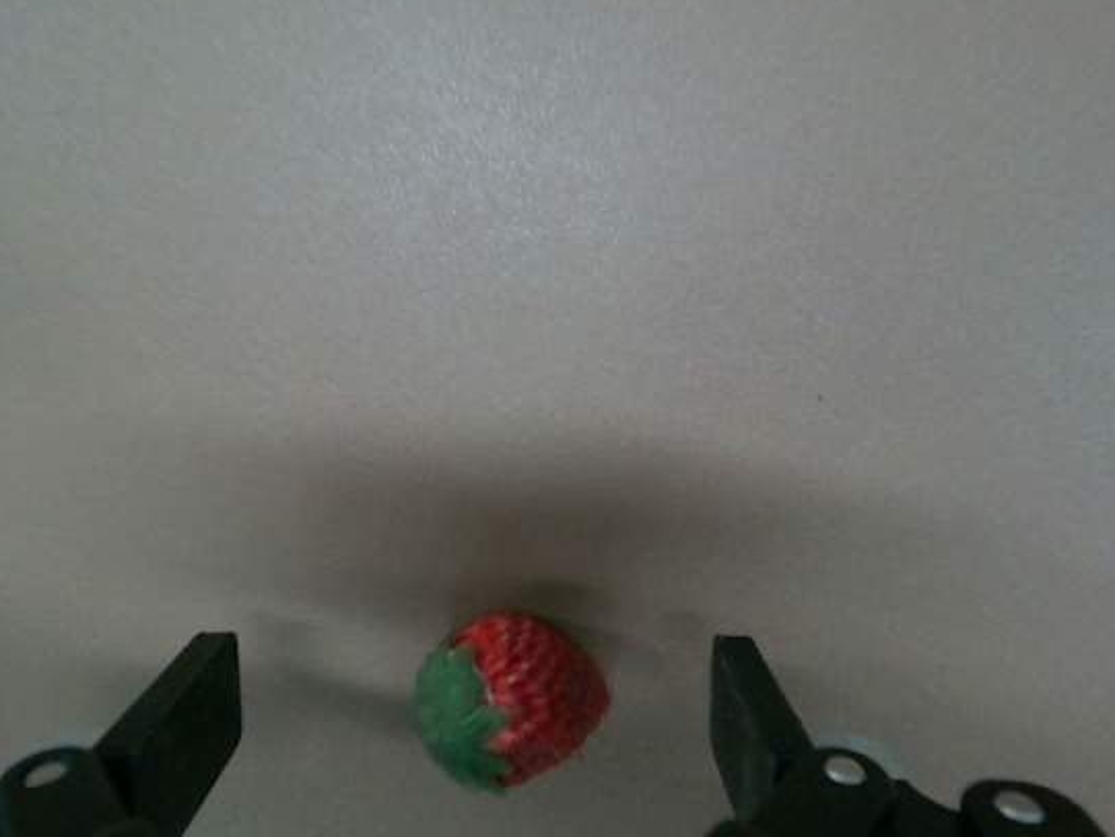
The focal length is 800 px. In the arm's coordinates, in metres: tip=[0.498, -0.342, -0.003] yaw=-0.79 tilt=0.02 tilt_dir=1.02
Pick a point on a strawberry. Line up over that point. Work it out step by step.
Strawberry: at (512, 697)
Where the gripper would land: (477, 653)
Gap right in the image: about 0.007 m
Gap up in the image: about -0.003 m
Image right, in the arm's axes = (cos(yaw), sin(yaw)) = (cos(-0.79), sin(-0.79)) = (0.704, -0.710)
Image up, in the arm's axes = (-sin(yaw), cos(yaw)) = (0.710, 0.704)
Move = gap right * image right + gap up * image up = 0.007 * (0.704, -0.710) + (-0.003) * (0.710, 0.704) = (0.003, -0.007) m
Goal = tip + move = (0.498, -0.342) + (0.003, -0.007) = (0.501, -0.349) m
Length of the move = sqrt(0.003^2 + (-0.007)^2) = 0.008 m
Lined up to begin with (within 0.02 m)? 0.008 < 0.02, so yes
